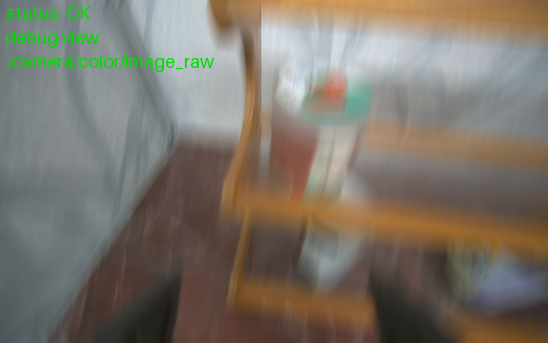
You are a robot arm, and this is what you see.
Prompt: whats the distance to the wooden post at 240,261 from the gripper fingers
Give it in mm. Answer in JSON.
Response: {"estimate_mm": 180}

